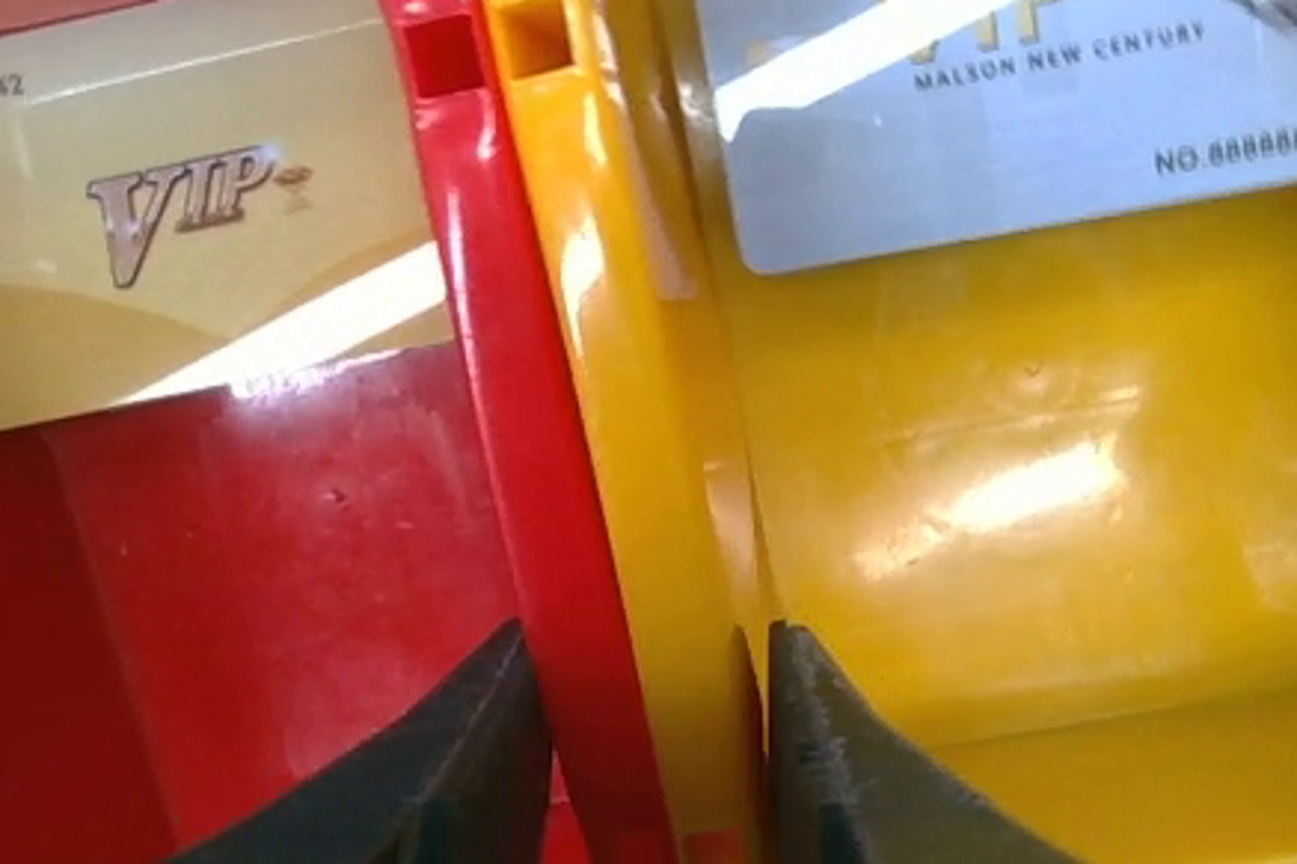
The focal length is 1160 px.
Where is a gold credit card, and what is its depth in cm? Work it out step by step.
Position in the image: (146, 203)
Edges: (95, 19), (180, 389)
Apparent size = sqrt((180 - 95)**2 + (389 - 19)**2) = 380 px
True size ~ 5.3 cm
Depth = focal length * true size / apparent size = 1160 * 5.3 / 380 = 16.2 cm
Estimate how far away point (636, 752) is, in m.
0.126
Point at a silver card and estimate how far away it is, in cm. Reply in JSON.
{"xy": [1064, 10], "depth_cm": 15.1}
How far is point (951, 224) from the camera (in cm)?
15.9
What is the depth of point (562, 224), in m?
0.113
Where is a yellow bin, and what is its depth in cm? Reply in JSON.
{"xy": [1221, 518], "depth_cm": 19.4}
